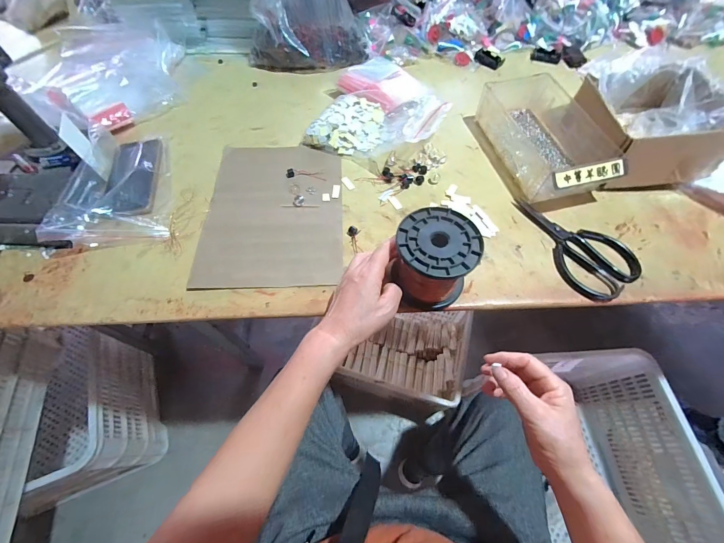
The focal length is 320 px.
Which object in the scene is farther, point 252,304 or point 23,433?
point 23,433

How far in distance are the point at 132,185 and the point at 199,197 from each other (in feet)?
0.321

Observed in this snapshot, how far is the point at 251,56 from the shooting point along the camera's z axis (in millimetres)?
685

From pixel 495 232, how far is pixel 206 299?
0.418 meters

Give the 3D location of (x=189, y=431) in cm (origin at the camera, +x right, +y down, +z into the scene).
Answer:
(-55.0, 50.8, 100.6)

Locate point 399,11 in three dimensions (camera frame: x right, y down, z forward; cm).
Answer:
(8.4, -58.9, 71.7)

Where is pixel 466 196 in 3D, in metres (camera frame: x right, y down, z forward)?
(0.166, -0.118, 0.502)

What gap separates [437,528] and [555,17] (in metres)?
1.048

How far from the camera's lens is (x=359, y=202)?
0.500 m

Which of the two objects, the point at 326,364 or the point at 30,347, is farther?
the point at 30,347

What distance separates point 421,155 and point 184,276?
1.374 feet

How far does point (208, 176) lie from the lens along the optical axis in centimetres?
53.6

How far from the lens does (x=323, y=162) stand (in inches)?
21.29

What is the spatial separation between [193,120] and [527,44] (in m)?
0.740

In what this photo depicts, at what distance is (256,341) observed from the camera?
1142 mm

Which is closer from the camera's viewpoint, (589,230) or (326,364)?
(326,364)

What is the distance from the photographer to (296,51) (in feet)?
2.122

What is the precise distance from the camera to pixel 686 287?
0.430 metres

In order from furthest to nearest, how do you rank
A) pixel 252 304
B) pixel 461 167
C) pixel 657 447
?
1. pixel 657 447
2. pixel 461 167
3. pixel 252 304

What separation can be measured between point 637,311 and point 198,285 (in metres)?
1.469

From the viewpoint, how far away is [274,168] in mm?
533

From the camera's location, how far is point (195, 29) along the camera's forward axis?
69.8cm

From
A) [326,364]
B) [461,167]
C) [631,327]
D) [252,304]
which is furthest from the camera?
[631,327]
